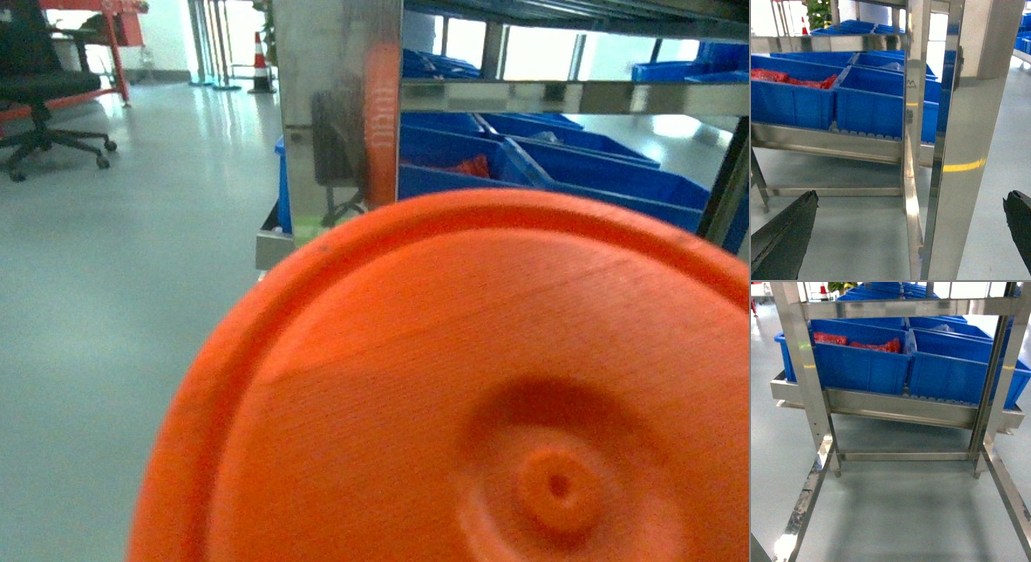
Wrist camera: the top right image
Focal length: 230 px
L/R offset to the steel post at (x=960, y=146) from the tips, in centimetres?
5.0 right
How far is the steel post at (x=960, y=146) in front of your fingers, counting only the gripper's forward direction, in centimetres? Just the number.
9.4
